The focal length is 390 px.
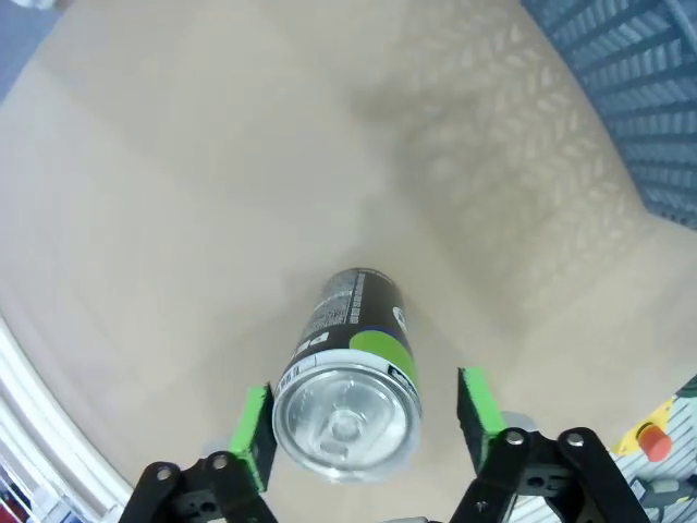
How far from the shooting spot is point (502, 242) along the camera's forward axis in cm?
24.8

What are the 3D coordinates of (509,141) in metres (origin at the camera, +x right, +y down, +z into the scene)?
(0.098, -0.091, 0.230)

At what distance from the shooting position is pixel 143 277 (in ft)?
0.884

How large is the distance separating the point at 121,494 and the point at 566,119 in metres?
0.531

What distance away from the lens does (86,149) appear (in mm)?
245

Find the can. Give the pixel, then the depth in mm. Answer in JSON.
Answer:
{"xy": [352, 381], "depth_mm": 117}

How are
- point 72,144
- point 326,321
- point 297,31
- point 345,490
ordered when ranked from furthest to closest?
1. point 345,490
2. point 72,144
3. point 297,31
4. point 326,321

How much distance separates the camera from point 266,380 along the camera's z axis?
28.6 centimetres

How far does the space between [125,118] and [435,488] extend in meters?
0.388

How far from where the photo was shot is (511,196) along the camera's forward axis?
239 mm

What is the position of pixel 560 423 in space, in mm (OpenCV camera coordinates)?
(170, 118, 284)

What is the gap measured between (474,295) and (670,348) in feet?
0.647

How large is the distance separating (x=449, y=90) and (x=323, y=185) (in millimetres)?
101

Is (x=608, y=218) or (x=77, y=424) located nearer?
(x=608, y=218)

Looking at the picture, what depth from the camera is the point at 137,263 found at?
0.875ft

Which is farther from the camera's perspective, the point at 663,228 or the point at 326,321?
the point at 663,228

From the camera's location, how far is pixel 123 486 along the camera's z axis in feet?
1.078

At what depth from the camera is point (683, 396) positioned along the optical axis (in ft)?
1.274
